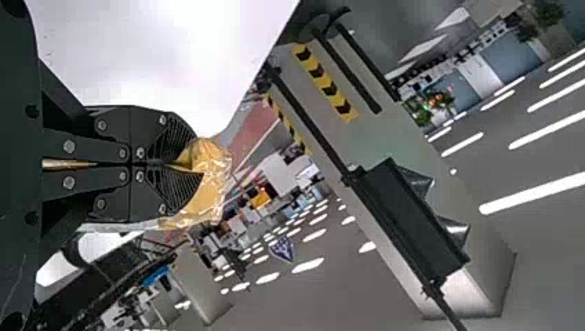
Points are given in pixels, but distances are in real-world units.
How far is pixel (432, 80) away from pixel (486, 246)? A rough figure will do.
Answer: 8.2m.
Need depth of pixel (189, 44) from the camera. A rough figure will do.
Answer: 0.5m.
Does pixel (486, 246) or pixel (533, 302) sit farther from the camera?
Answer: Pixel (486, 246).
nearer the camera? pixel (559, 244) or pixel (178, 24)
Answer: Pixel (178, 24).
